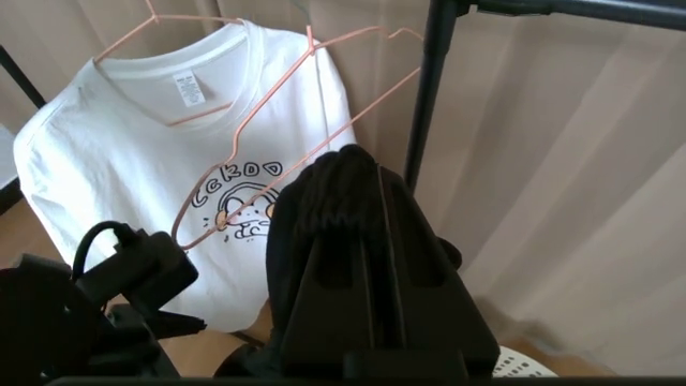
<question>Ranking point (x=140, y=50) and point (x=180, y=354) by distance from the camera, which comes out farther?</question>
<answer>point (x=180, y=354)</answer>
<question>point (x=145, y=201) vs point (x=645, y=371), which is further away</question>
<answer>point (x=645, y=371)</answer>
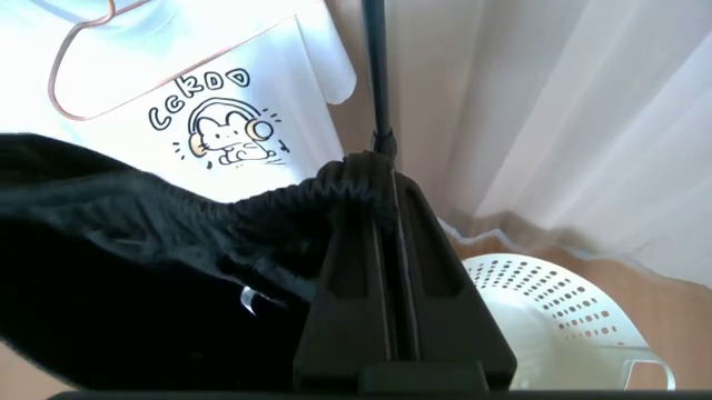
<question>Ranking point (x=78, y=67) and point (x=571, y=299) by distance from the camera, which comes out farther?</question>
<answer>point (x=571, y=299)</answer>
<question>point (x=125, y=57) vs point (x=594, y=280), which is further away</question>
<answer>point (x=594, y=280)</answer>
